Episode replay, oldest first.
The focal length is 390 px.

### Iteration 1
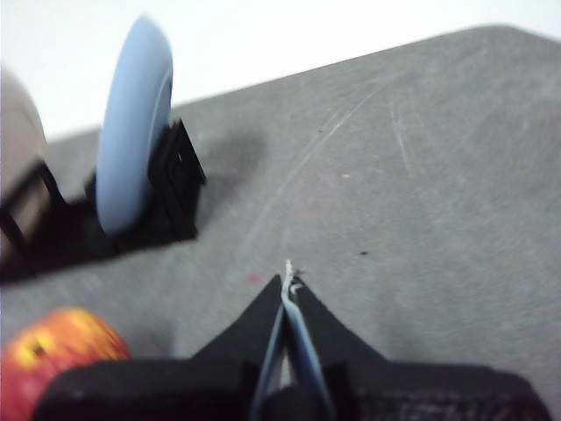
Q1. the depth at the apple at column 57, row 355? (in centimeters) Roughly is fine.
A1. 22 cm

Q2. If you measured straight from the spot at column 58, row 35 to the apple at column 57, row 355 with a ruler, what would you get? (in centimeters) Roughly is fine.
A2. 65 cm


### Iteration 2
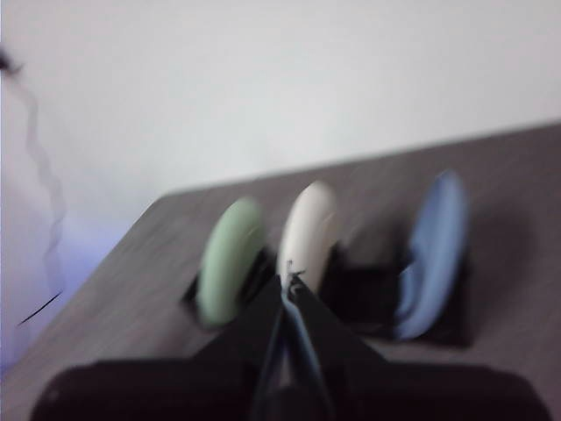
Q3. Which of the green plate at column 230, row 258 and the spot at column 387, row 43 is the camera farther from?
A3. the spot at column 387, row 43

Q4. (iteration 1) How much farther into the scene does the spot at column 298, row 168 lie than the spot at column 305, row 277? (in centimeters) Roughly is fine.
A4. 14 cm


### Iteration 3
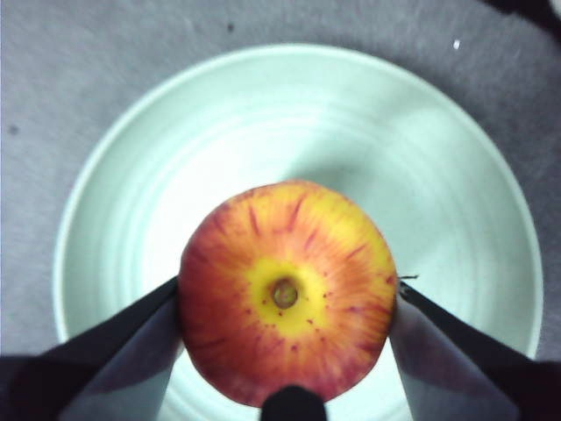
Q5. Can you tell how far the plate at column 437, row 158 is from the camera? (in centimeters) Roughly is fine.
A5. 17 cm

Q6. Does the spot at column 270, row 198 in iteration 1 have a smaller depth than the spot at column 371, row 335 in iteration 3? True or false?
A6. false


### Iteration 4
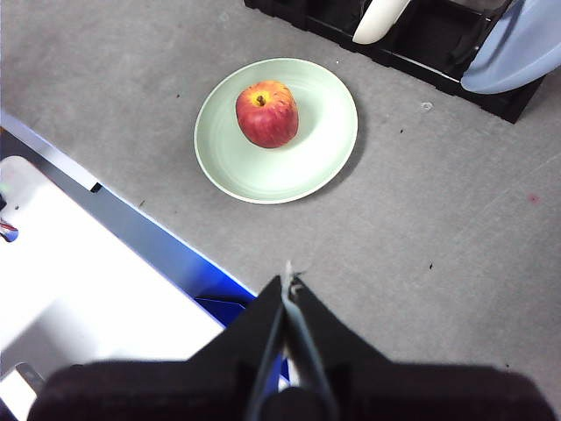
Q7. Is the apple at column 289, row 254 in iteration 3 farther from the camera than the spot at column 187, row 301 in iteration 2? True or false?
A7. false


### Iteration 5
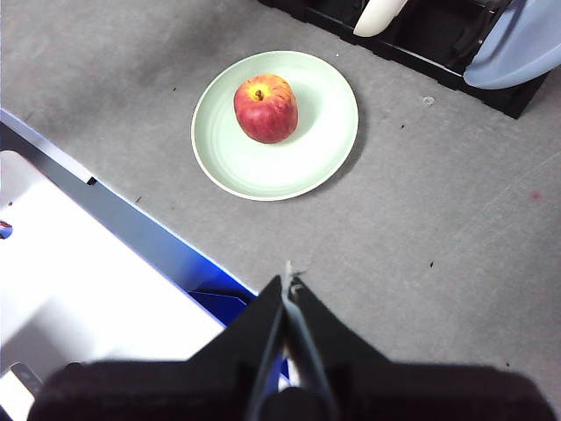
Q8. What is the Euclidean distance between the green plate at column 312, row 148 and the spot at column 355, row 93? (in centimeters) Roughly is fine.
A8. 9 cm

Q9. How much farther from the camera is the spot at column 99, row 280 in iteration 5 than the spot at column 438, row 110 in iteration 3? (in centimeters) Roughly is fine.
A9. 29 cm

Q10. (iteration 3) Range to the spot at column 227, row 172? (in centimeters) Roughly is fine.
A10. 19 cm


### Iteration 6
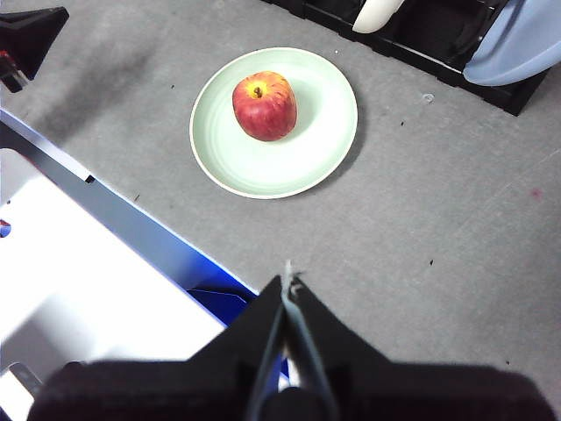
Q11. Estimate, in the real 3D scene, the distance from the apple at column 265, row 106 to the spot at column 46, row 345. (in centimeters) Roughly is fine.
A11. 35 cm

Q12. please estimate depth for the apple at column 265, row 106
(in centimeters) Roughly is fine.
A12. 42 cm

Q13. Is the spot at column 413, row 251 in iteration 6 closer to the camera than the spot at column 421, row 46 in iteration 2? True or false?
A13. true

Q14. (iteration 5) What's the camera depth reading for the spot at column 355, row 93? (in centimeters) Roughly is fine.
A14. 49 cm

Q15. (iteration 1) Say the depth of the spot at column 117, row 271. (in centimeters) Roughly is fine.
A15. 37 cm

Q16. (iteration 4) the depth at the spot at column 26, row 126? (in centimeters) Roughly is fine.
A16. 56 cm

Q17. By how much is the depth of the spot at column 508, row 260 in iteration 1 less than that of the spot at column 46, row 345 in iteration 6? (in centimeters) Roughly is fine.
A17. 17 cm

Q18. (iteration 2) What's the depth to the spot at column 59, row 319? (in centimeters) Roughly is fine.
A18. 89 cm

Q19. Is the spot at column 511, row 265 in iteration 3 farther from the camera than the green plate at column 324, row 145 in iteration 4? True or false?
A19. false

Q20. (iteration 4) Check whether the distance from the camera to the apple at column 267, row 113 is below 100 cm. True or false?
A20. true

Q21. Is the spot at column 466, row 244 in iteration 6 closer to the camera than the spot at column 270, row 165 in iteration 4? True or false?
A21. true

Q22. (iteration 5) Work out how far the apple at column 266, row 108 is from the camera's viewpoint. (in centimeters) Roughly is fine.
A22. 42 cm

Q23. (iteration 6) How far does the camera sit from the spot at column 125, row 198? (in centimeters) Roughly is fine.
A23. 48 cm

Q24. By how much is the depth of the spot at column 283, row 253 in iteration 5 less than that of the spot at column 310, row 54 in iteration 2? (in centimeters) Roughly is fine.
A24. 32 cm

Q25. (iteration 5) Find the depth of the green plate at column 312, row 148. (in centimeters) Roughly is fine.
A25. 47 cm

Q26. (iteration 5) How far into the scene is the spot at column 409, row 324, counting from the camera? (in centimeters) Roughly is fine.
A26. 40 cm

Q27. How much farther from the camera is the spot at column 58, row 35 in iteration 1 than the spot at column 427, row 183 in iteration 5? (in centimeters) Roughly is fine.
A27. 24 cm

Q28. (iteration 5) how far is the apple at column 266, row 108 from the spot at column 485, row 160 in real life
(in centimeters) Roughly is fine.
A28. 25 cm

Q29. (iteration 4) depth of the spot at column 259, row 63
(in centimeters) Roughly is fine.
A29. 51 cm

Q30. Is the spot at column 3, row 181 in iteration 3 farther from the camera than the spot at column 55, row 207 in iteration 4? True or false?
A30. false

